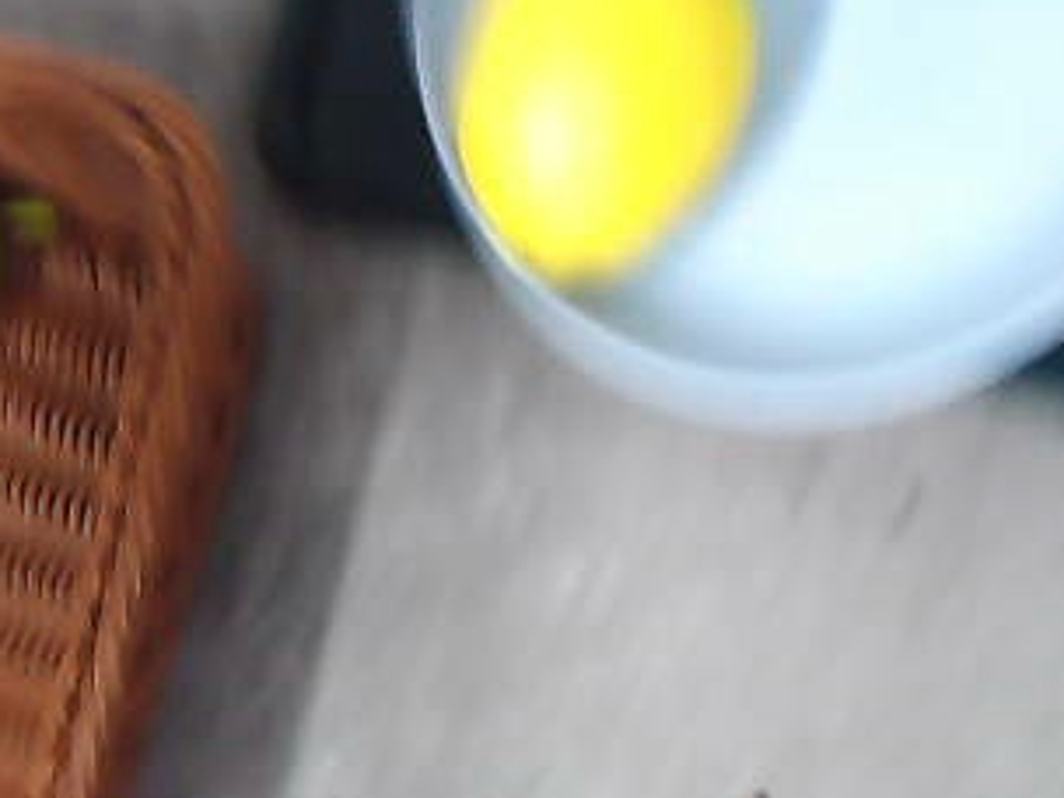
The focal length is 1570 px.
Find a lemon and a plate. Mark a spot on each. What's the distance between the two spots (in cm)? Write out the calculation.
Lemon: at (600, 75), depth ≈ 31.3 cm
Plate: at (1048, 47), depth ≈ 32.5 cm
Offset in the image plane ≈ 9.2 cm
Depth offset = 32.5 − 31.3 = 1.2 cm
Total distance = √(offset in the image plane² + depth offset²) = √(9.2² + 1.2²) = 9.3 cm
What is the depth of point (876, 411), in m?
0.357
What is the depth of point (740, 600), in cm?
37.0
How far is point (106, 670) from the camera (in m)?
0.362
